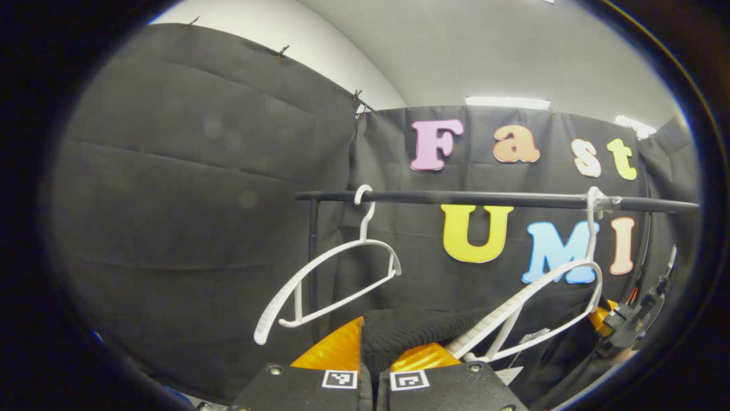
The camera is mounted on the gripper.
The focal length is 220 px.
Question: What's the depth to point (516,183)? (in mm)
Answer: Depth: 806 mm.

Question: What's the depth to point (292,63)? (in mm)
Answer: Depth: 851 mm.

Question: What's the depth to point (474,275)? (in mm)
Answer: Depth: 790 mm.

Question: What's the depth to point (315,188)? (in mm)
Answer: Depth: 988 mm.

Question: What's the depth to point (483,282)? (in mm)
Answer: Depth: 762 mm.

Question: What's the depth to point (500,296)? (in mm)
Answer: Depth: 703 mm.

